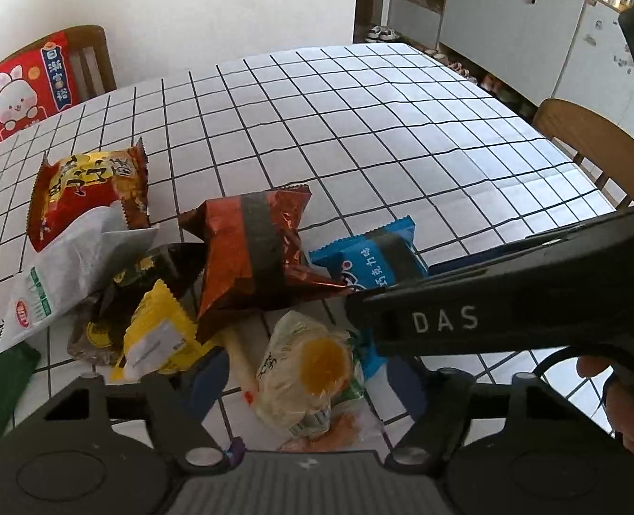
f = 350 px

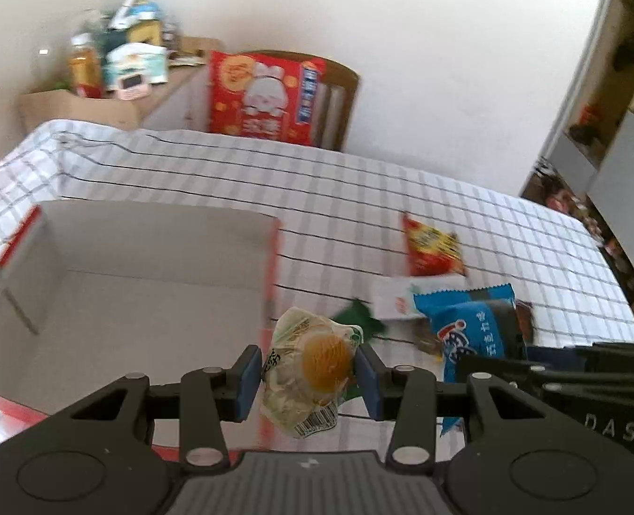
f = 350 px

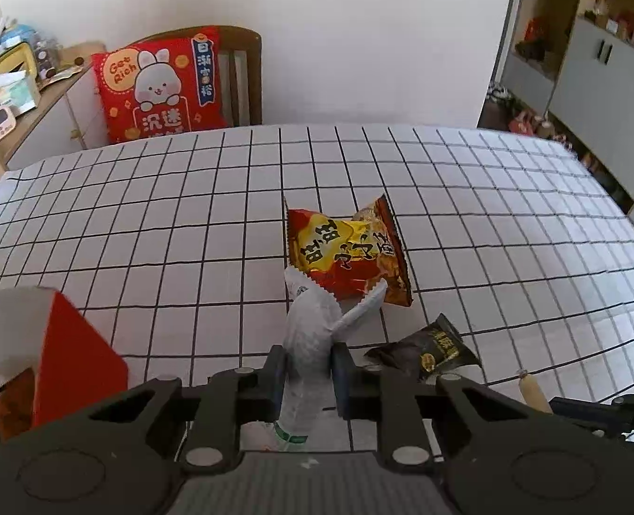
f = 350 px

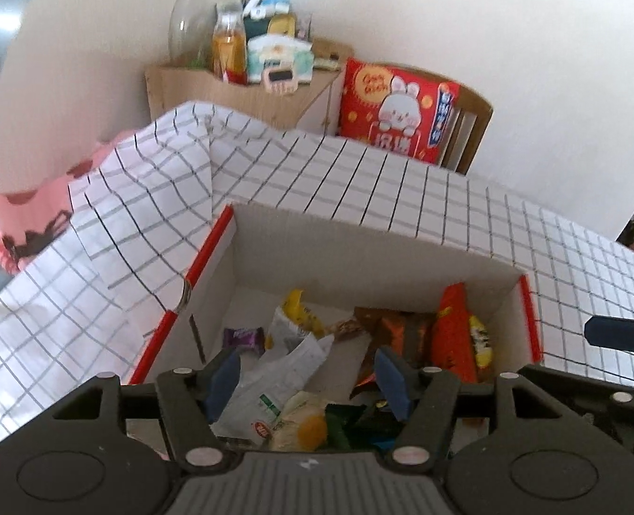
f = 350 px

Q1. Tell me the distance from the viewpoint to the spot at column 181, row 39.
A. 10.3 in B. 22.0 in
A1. B

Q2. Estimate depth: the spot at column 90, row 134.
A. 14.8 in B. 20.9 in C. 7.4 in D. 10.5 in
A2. B

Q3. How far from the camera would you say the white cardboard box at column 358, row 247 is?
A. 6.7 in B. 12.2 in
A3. B

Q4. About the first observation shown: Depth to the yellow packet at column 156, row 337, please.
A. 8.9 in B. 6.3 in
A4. B

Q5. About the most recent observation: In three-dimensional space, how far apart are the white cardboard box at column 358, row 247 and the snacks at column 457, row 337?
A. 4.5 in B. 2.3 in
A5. A

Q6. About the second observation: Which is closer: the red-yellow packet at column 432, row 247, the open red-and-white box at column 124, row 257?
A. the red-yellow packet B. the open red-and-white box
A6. B

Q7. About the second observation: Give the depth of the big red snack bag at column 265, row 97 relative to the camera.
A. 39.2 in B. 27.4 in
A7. A

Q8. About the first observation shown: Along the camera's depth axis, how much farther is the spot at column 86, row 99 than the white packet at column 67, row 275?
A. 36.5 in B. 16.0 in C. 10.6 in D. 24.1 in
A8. D

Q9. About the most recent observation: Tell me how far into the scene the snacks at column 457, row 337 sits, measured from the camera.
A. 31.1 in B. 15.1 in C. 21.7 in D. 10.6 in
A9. D

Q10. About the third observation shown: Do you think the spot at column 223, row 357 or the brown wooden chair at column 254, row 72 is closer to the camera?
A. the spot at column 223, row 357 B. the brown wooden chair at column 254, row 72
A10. A

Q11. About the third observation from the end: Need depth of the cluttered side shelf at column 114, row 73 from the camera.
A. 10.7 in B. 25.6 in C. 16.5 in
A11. B

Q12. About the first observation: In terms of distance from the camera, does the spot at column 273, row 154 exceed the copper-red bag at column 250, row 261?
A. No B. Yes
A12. B

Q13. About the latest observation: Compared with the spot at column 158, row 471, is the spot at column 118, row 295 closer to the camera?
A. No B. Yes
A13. A

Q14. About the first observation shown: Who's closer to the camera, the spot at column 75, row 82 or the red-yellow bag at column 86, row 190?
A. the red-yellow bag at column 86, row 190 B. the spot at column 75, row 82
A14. A

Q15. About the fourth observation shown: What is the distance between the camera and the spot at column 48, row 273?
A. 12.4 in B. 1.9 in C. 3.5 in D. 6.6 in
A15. A

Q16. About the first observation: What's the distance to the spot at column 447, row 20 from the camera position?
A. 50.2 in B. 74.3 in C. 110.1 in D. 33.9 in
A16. B

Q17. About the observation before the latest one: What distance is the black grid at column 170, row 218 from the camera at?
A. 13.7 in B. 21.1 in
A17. A

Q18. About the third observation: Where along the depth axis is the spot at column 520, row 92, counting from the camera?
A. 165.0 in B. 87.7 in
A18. B

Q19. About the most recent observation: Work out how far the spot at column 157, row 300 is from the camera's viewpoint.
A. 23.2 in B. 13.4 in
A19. B

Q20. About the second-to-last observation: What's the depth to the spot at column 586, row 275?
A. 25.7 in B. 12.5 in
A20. B

